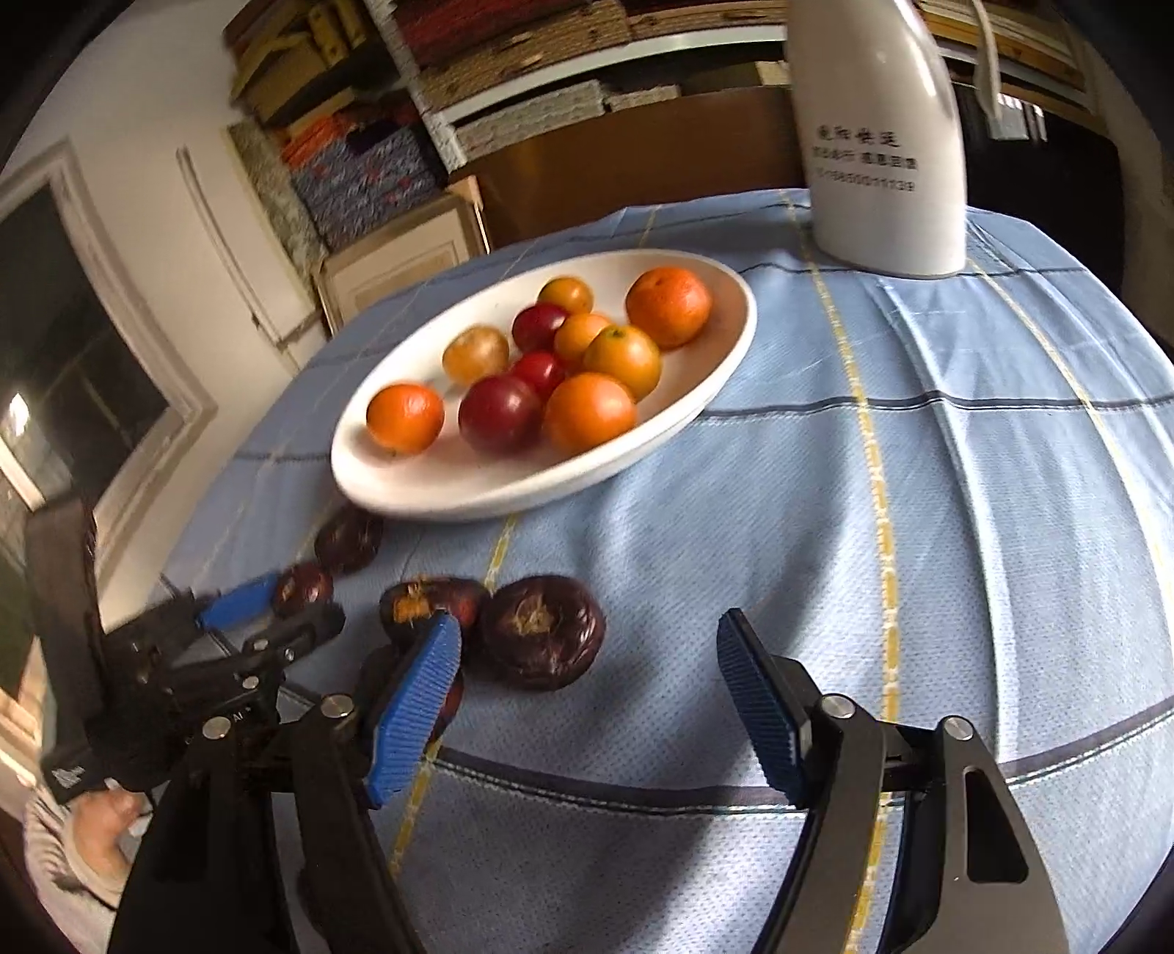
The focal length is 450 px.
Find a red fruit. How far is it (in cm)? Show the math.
Pixel: (499, 415)
Opposite edges: (500, 375), (500, 454)
Span in the image = 454 - 375 = 79 px
Actual span ≈ 3.7 cm
Depth = focal length * actual span / span in the image = 450 * 3.7 / 79 = 21.1 cm
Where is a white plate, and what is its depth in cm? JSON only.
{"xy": [450, 481], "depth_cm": 22.1}
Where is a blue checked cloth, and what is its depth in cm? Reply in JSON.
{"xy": [927, 481], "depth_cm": 14.4}
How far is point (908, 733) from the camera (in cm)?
6.6
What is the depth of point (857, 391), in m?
0.19
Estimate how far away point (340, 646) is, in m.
0.19
